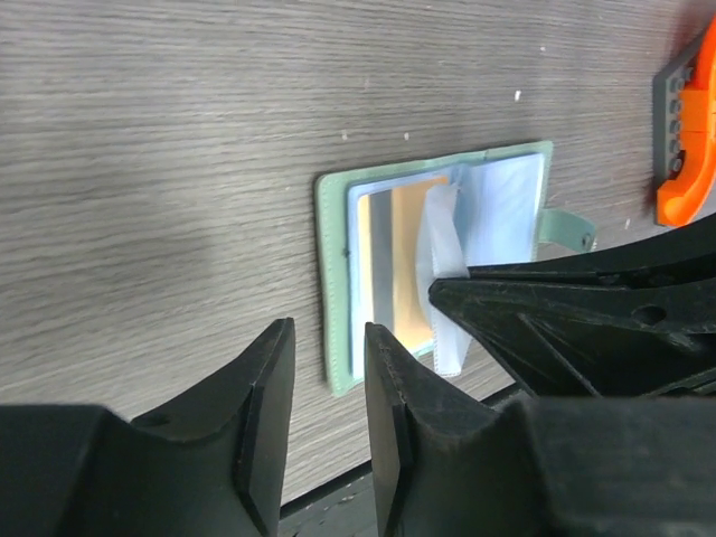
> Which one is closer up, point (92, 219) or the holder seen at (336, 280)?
point (92, 219)
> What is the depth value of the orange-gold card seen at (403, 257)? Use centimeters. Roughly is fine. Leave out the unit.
23
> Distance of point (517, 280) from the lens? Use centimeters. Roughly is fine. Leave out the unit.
20
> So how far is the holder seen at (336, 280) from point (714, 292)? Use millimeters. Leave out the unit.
133
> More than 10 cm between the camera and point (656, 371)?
Yep
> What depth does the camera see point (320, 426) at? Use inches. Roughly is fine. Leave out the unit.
9
